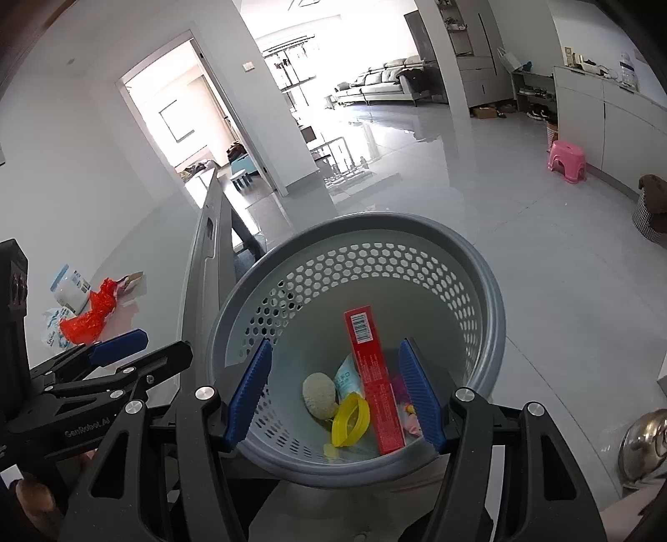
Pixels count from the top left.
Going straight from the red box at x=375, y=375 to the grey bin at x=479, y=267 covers 0.19 metres.
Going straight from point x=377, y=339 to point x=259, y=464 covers 0.21 metres.
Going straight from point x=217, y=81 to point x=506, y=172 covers 2.42 metres.
